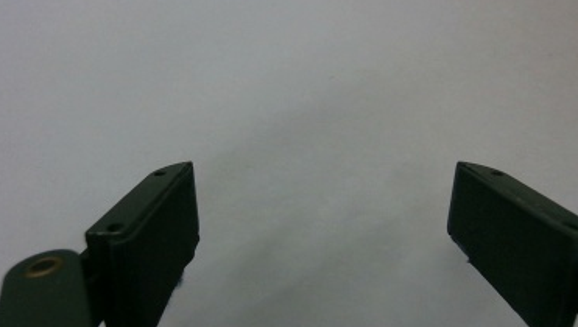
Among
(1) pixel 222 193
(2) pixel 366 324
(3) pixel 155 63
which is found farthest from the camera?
(3) pixel 155 63

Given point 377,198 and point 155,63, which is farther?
point 155,63

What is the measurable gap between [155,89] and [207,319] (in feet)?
0.380

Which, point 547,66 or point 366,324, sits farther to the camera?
point 547,66

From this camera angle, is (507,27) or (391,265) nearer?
(391,265)

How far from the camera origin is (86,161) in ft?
0.526

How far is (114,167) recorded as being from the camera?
158 millimetres

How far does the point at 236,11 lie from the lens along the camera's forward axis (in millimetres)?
197

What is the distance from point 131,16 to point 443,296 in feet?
0.722

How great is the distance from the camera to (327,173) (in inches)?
5.75

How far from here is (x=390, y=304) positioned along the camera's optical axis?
0.121m

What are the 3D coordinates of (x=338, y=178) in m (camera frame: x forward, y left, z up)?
(0.145, -0.021, -0.006)

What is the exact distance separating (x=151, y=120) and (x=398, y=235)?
12.6cm

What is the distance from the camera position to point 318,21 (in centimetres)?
18.7

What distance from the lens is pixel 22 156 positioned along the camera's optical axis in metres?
0.164

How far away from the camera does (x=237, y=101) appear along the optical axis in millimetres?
168

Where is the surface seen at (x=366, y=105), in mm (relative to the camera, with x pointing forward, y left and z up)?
(159, -37, 28)

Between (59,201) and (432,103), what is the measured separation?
17.4 cm

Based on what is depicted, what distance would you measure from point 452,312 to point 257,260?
0.072 m

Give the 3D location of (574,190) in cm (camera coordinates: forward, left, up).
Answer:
(12.7, -11.0, -1.1)

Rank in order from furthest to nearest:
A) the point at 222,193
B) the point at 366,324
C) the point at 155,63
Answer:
the point at 155,63 → the point at 222,193 → the point at 366,324

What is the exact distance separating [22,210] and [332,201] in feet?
0.448

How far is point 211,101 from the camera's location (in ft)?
0.556
